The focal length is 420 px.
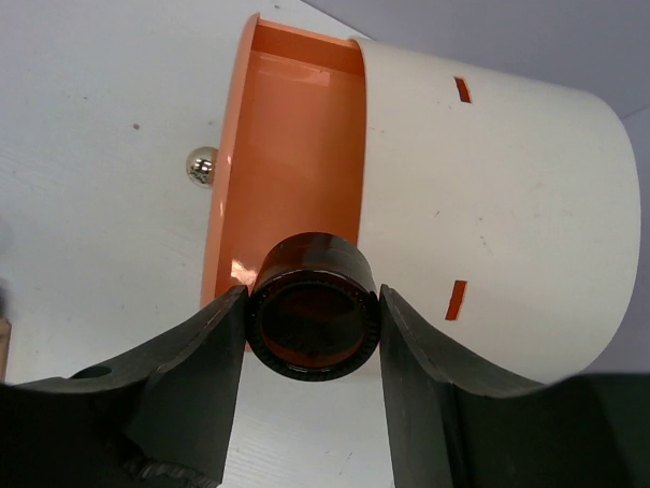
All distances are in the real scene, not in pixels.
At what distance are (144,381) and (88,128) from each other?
430 millimetres

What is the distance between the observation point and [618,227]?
0.726 feet

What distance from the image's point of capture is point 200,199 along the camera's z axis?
43.2 cm

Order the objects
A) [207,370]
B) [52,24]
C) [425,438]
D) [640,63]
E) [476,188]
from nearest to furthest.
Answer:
[425,438] → [207,370] → [476,188] → [640,63] → [52,24]

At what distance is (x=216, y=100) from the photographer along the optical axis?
448 mm

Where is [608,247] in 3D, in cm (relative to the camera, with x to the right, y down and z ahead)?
(15.1, 0.2, 22.0)

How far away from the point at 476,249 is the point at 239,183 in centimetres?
12.8

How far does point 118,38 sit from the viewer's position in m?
0.438

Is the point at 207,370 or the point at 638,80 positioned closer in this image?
the point at 207,370

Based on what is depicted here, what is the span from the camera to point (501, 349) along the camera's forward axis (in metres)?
0.216

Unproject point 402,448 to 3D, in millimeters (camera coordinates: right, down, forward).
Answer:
(18, 47, 94)

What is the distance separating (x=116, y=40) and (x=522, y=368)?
47.6cm

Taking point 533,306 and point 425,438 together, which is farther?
point 533,306

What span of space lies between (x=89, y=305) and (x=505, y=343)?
367mm

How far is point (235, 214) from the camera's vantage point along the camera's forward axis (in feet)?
0.744

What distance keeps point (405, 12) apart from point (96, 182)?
0.357 meters

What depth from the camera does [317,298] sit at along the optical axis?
0.140 meters

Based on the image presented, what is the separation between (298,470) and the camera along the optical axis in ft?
1.357

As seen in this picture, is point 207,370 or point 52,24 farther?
point 52,24

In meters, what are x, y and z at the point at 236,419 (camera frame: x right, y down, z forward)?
(-0.086, 0.172, 0.410)

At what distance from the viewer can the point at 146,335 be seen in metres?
0.405

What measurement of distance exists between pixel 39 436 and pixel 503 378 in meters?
0.068

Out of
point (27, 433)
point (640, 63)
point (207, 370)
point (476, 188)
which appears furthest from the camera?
point (640, 63)
